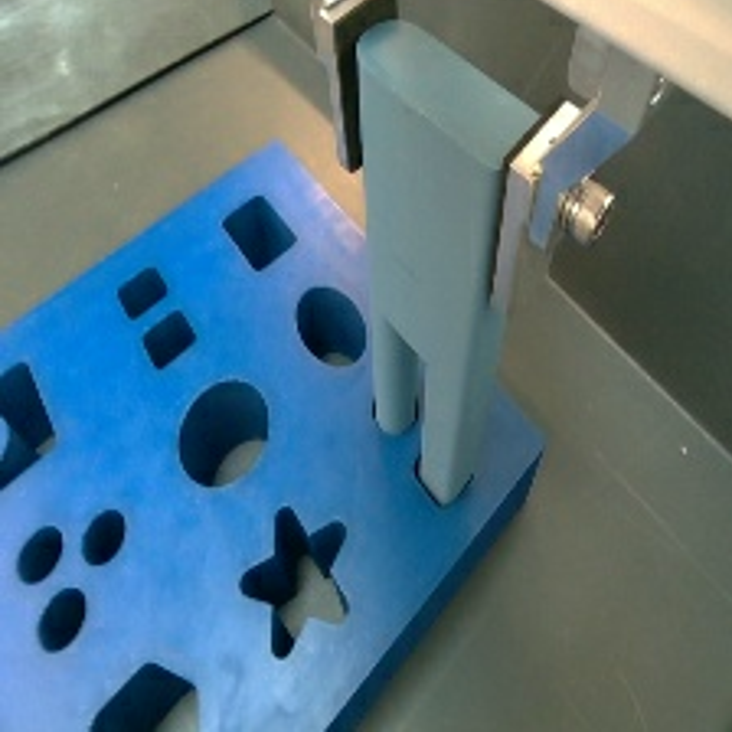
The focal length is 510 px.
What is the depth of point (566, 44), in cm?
27.4
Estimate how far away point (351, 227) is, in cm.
30.6
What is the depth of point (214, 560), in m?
0.217
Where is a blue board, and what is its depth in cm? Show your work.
Position in the image: (142, 566)
Edges: (34, 315), (371, 694)
Apparent size = sqrt((371 - 34)^2 + (694 - 315)^2) = 507 px
Real size: about 23.1 cm
Distance = focal length * real size / apparent size = 510 * 23.1 / 507 = 23.2 cm
